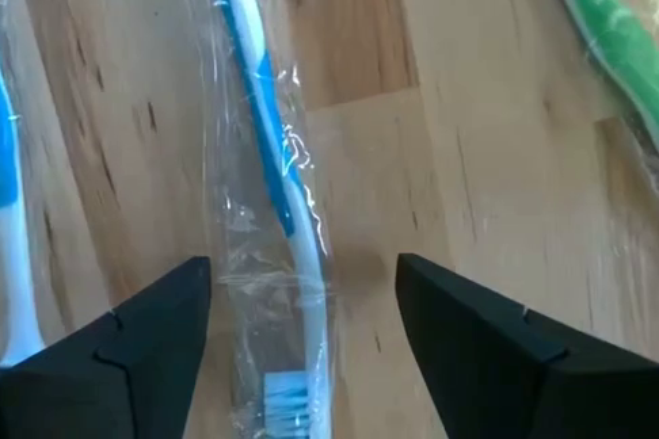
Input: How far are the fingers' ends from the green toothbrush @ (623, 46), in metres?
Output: 0.089
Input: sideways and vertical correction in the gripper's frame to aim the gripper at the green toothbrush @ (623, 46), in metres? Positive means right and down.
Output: (0.071, -0.053)
